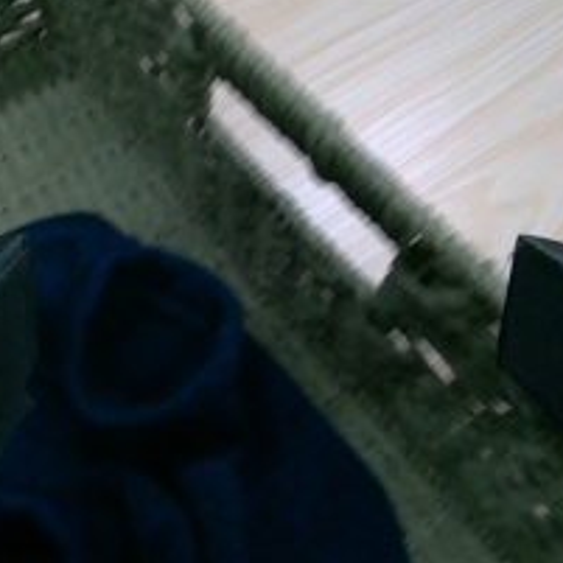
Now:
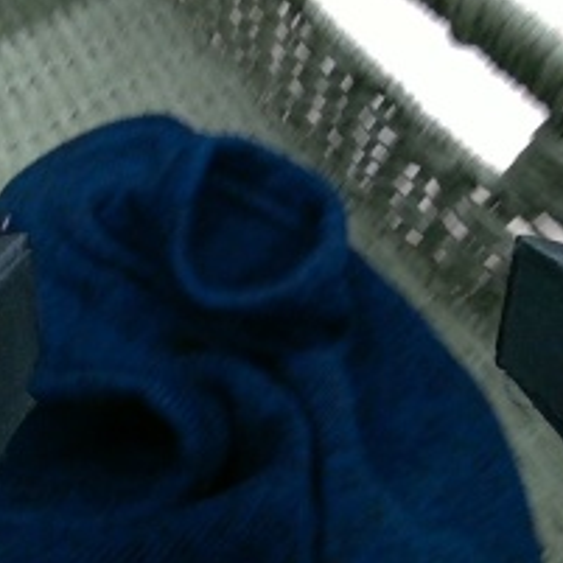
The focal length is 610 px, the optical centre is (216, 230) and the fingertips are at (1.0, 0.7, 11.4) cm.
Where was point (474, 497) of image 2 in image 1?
out of view
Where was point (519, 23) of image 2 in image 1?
[364, 173]
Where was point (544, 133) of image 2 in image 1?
[398, 265]
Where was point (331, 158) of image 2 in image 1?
[245, 254]
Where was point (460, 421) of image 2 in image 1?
[354, 520]
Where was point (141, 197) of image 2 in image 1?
[54, 303]
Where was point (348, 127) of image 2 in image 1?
[253, 231]
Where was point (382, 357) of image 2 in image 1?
[282, 457]
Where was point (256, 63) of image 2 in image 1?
[175, 163]
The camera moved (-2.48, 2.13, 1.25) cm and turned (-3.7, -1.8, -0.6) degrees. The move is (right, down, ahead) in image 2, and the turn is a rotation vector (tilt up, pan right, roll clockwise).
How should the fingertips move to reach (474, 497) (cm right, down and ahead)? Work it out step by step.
Same point in image 1: out of view, so can't triangulate
Depth by eye ≈ 17.1 cm
Right of the camera = (x − centre x) × depth / focal length = (474 − 216) × 17.1 / 610 = 7.2 cm
Down from the camera = (y − centre y) × depth / focal length = (497 − 230) × 17.1 / 610 = 7.5 cm
Offset = (right, down, depth) − fingertips = (7.2, 7.5, 17.1) − (1.0, 0.7, 11.4) = (6.2, 6.8, 5.7) cm
Would the fingertips close on that exact spot? no
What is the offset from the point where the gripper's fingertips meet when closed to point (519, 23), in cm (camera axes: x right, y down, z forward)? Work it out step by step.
Same point in image 1: (364, 173)
Lens distortion: small
With the camera's turn undone = (364, 173) rotated by (3.7, 1.8, 0.6) degrees = (387, 134)
Parallax in x = 387 − 519 = -132 px
Pixels from centre = 387 − 216 = 171 px
Depth = (focal length × move right − pixels from centre × move ahead) / parallax = (610 × (-2.48) − 171 × 1.25) / (-132) = (-1512.8 − 213.75) / (-132) = -1726.55 / (-132) = 13.1 cm
Right of the camera = (x − centre x) × depth / focal length = (519 − 216) × 13.1 / 610 = 6.5 cm
Down from the camera = (y − centre y) × depth / focal length = (23 − 230) × 13.1 / 610 = -4.4 cm
Offset = (right, down, depth) − fingertips = (6.5, -4.4, 13.1) − (1.0, 0.7, 11.4) = (5.5, -5.1, 1.7) cm
Would the fingertips close on that exact spot? no
